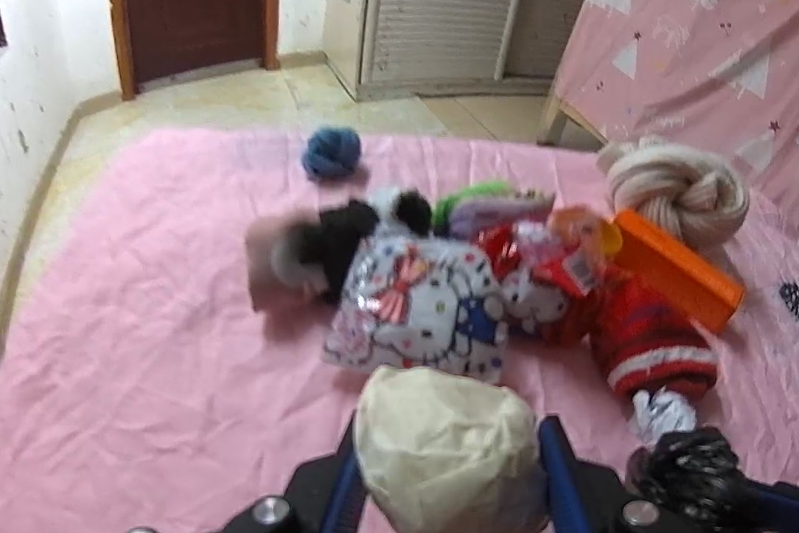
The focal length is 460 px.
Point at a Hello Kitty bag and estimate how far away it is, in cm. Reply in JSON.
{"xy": [421, 302], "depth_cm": 16.4}
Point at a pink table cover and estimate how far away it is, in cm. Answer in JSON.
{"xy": [143, 399], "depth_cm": 15.2}
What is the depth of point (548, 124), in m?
1.826
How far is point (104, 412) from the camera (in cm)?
14.3
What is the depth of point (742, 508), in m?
0.105
